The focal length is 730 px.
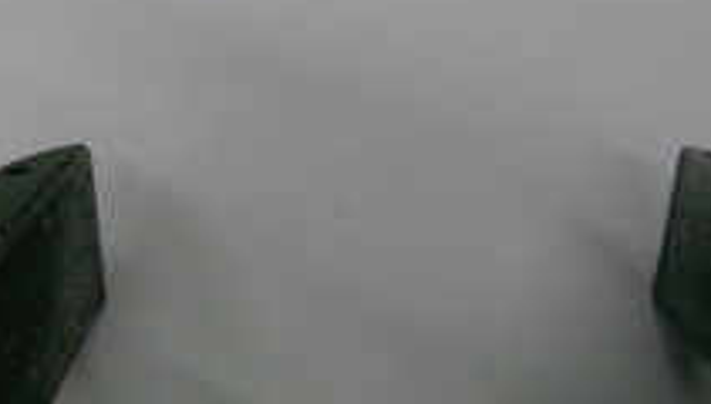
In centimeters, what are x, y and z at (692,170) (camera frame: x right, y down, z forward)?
(4.0, -0.4, 8.9)

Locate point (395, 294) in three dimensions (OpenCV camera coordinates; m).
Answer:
(0.005, 0.013, 0.103)

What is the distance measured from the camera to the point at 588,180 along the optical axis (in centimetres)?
11.3

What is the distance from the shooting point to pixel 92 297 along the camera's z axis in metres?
0.096

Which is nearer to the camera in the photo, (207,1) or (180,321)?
(180,321)

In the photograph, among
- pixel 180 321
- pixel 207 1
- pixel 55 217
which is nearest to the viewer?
pixel 55 217

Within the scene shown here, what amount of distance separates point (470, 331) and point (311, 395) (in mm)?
23

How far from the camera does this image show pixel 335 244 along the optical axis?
0.106 meters

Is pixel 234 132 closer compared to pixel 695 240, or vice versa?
pixel 695 240

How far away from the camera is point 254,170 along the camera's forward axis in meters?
0.109

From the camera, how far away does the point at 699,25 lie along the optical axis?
0.126m

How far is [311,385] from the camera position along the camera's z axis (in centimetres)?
9.7

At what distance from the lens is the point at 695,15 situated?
0.417 feet

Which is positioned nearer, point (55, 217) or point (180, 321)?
point (55, 217)

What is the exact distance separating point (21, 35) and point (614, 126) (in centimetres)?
9.7

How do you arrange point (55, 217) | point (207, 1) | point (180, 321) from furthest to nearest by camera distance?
1. point (207, 1)
2. point (180, 321)
3. point (55, 217)

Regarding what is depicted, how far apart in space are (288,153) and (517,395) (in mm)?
47

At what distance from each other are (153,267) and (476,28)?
0.214ft

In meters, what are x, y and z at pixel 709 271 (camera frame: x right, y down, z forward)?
(0.041, 0.008, 0.086)

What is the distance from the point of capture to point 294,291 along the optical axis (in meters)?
0.102

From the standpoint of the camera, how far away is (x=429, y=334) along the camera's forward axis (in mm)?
101

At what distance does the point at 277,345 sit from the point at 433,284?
0.076 ft
